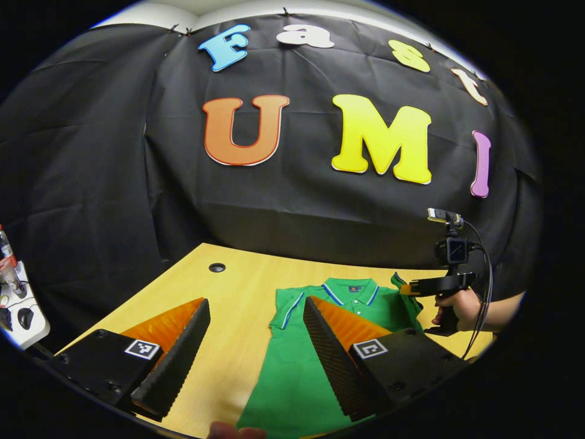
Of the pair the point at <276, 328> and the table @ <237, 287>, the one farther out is the table @ <237, 287>.
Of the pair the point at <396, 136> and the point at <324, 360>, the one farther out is the point at <396, 136>.
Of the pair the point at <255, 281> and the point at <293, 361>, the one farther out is the point at <255, 281>.
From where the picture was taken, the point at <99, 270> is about three hundred eighty-three millimetres away.
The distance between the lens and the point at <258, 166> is five hundred seventy-one millimetres.
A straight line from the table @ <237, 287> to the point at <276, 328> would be one hundred seventy-four millimetres long.
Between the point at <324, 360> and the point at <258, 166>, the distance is five hundred seventy-two millimetres.
